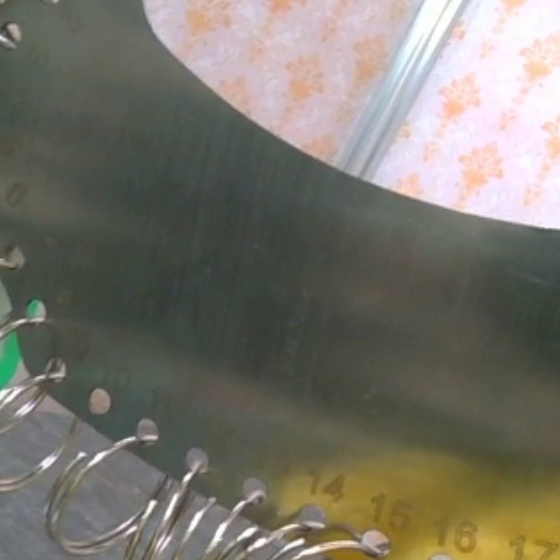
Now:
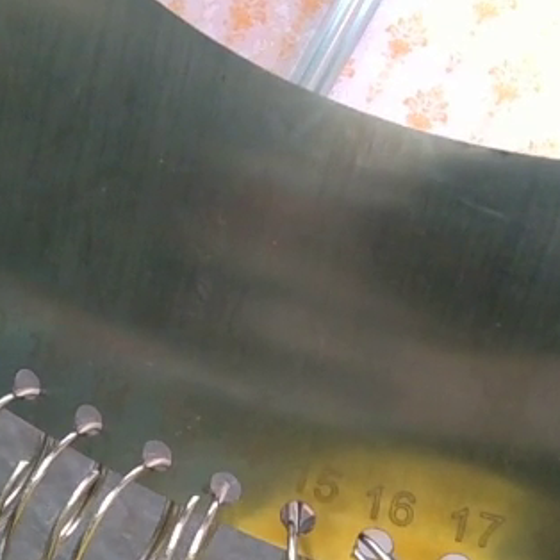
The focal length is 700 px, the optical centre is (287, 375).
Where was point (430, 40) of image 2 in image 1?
[483, 99]
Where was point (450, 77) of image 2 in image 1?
[504, 134]
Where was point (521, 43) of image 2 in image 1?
out of view
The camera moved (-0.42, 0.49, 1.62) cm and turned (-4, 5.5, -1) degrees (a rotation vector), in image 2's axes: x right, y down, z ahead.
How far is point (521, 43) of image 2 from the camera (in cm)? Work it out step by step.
In image 1: out of view, so can't triangulate
Estimated depth ~ 67.0 cm
